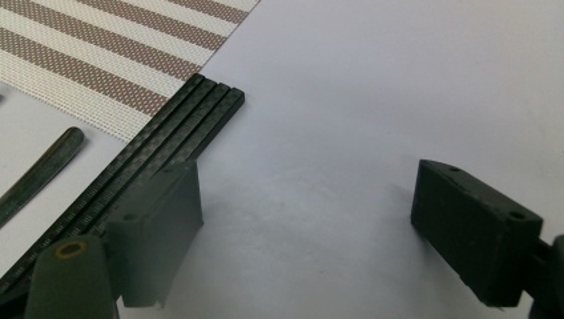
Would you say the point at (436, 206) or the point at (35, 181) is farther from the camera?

point at (35, 181)

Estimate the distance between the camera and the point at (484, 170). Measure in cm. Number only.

11.1

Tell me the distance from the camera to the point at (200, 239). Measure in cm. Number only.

9.8

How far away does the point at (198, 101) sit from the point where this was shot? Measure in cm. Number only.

12.0

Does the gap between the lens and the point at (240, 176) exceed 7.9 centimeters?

yep

